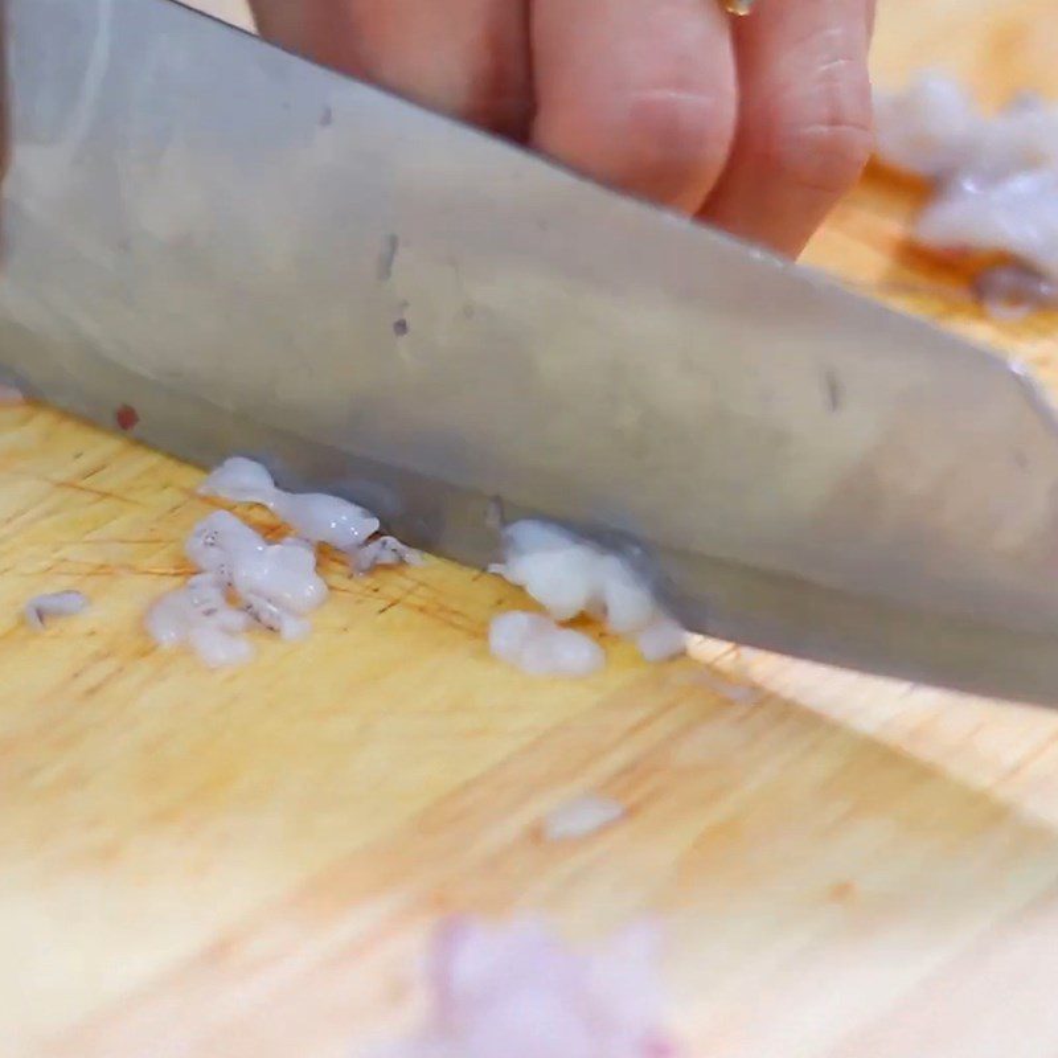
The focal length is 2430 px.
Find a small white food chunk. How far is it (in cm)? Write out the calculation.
Location: (586, 585)
Opposite edges: (504, 536), (683, 643)
Apparent size = √((683 - 504)² + (643 - 536)²) = 209 px
True size ≈ 2.1 cm
Depth = focal length · true size / apparent size = 2430 · 2.1 / 209 = 24.4 cm
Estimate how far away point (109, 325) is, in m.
0.260
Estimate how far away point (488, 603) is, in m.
0.250
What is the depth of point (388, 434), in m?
0.251
